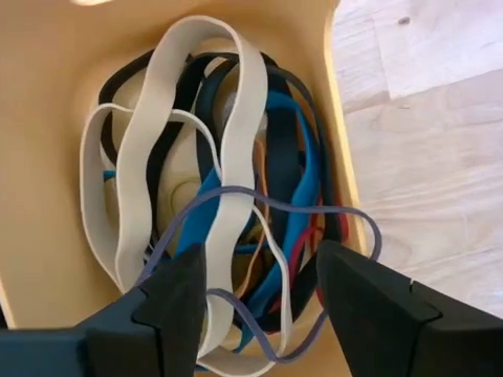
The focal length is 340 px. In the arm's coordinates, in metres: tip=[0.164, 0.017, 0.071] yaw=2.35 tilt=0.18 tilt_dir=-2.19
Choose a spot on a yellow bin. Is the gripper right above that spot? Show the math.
Yellow bin: pixel (23, 56)
Going straight down, the gripper lands at: (254, 220)
Gap right in the image ≈ -0.095 m
Gap up in the image ≈ 0.069 m
Image right, in the arm's axes = (cos(yaw), sin(yaw)) = (cos(2.35), sin(2.35)) = (-0.703, 0.711)
Image up, in the arm's axes = (-sin(yaw), cos(yaw)) = (-0.711, -0.703)
Move = gap right × image right + gap up × image up = -0.095 × (-0.703, 0.711) + 0.069 × (-0.711, -0.703) = (0.018, -0.116) m
Goal = tip + move = (0.164, 0.017) + (0.018, -0.116) = (0.182, -0.099) m
Distance to move = √(0.018² + (-0.116)²) = 0.117 m
Lined up (within 0.02 m)? 0.117 ≥ 0.02, so no
